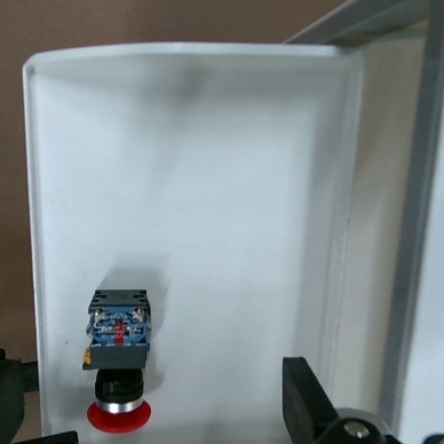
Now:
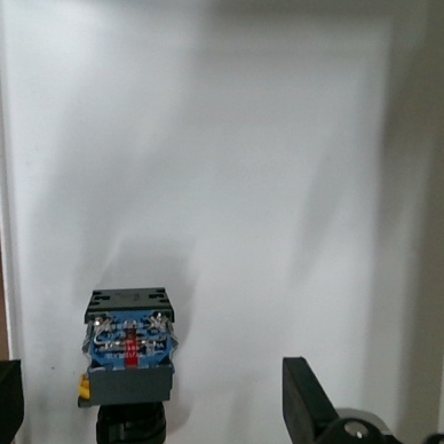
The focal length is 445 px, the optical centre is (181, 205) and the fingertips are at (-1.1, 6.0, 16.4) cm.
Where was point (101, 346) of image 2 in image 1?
[98, 329]
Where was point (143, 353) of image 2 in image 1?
[127, 335]
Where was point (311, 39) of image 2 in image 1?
[258, 114]
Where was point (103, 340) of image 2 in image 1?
[100, 326]
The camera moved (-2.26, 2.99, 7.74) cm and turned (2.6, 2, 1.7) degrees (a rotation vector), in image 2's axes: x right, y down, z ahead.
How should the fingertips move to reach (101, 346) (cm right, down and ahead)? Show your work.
In image 1: (98, 329)
Lens distortion: small
With the camera's turn undone = (98, 329) rotated by (-2.6, -2, -1.7) degrees = (85, 355)
Disparity in x = 85 - 101 = -16 px
Pixels from centre = 85 - 181 = -96 px
Depth = (focal length * move right - pixels from centre * move ahead) / disparity = (445 * (-2.26) - (-96) * 7.74) / (-16) = (-1005.7 - (-743.04)) / (-16) = -262.66 / (-16) = 16.4 cm
Right of the camera = (x - centre x) * depth / focal length = (101 - 181) * 16.4 / 445 = -2.9 cm
Down from the camera = (y - centre y) * depth / focal length = (346 - 205) * 16.4 / 445 = 5.2 cm
From the fingertips = (right, down, depth) - fingertips = (-2.9, 5.2, 16.4) - (-1.1, 6.0, 16.4) = (-1.8, -0.8, 0.0) cm
Between the fingers? yes
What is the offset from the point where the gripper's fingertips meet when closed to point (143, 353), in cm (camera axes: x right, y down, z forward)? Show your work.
In image 1: (127, 335)
Lens distortion: small
With the camera's turn undone = (127, 335) rotated by (-2.6, -2, -1.7) degrees = (115, 360)
Disparity in x = 115 - 143 = -28 px
Pixels from centre = 115 - 181 = -66 px
Depth = (focal length * move right - pixels from centre * move ahead) / disparity = (445 * (-2.26) - (-66) * 7.74) / (-28) = (-1005.7 - (-510.84)) / (-28) = -494.86 / (-28) = 17.7 cm
Right of the camera = (x - centre x) * depth / focal length = (143 - 181) * 17.7 / 445 = -1.5 cm
Down from the camera = (y - centre y) * depth / focal length = (353 - 205) * 17.7 / 445 = 5.9 cm
From the fingertips = (right, down, depth) - fingertips = (-1.5, 5.9, 17.7) - (-1.1, 6.0, 16.4) = (-0.4, -0.1, 1.3) cm
Between the fingers? maybe
